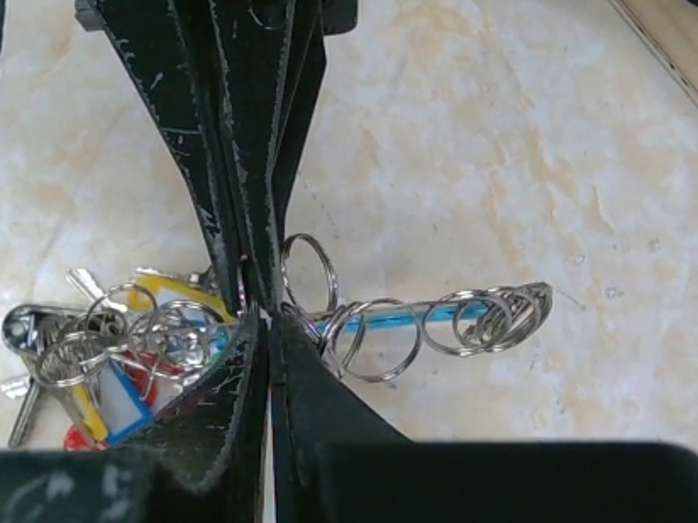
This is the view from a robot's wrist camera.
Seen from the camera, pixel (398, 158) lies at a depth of 33.7 cm.
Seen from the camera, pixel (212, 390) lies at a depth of 9.8 cm.
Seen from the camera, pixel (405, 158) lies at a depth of 33.8 cm.
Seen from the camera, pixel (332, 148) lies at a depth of 32.8 cm.
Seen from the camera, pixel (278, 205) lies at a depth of 17.4 cm.
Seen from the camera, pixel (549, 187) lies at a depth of 35.9 cm.
